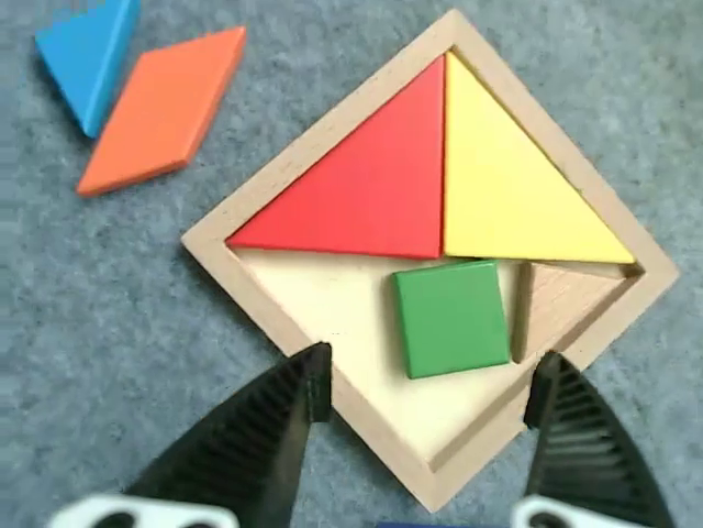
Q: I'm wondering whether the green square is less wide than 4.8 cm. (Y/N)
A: Y
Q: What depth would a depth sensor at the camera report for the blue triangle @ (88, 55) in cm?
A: 14.9 cm
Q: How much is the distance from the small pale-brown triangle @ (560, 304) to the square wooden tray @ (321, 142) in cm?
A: 9.8 cm
